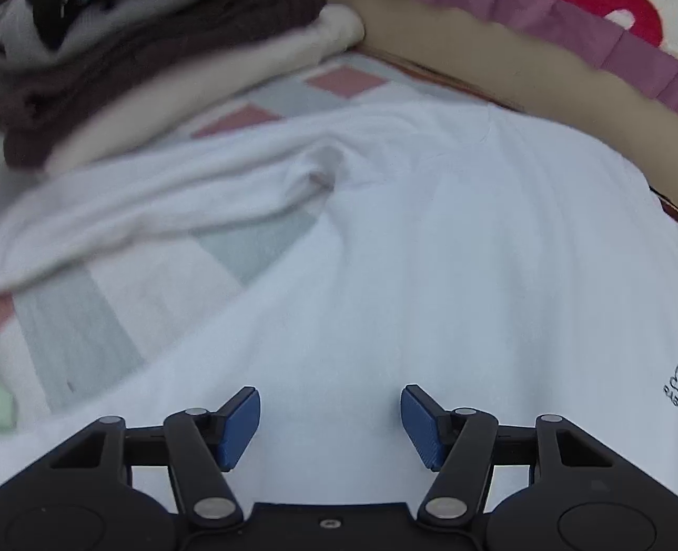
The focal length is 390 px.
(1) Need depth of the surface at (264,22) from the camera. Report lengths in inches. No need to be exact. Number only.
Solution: 12
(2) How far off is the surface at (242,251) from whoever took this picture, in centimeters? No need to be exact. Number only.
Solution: 22
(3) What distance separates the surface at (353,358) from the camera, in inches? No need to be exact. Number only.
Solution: 7
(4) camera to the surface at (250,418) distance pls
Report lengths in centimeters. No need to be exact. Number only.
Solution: 12
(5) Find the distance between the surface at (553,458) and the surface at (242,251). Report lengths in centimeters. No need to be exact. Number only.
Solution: 19
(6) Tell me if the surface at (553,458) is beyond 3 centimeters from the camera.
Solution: yes
